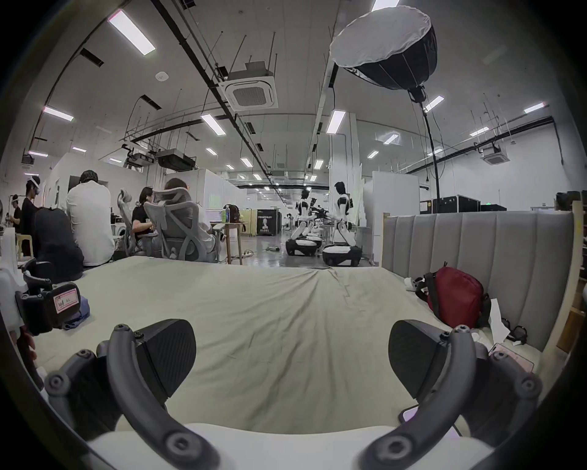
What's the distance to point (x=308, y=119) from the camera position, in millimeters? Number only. 5510
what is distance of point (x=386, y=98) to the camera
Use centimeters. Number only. 383.0
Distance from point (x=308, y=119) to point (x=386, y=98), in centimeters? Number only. 289.4
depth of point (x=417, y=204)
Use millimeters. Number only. 2755
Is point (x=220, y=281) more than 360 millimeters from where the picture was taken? yep
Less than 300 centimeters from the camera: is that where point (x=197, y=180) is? nope
